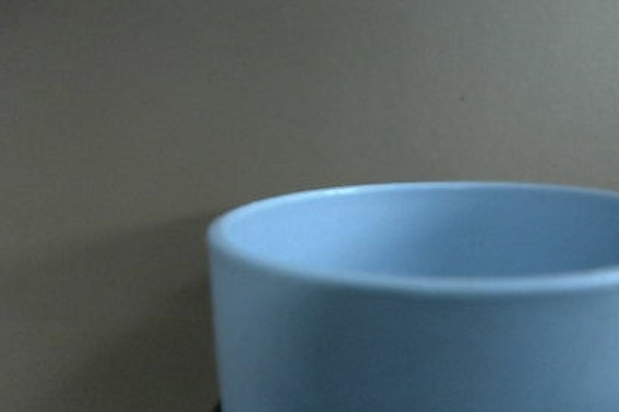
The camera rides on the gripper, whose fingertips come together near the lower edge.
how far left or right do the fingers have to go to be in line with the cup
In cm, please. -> 0.5 cm to the left
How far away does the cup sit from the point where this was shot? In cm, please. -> 9.0 cm
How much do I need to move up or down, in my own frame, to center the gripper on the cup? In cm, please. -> 4.0 cm up
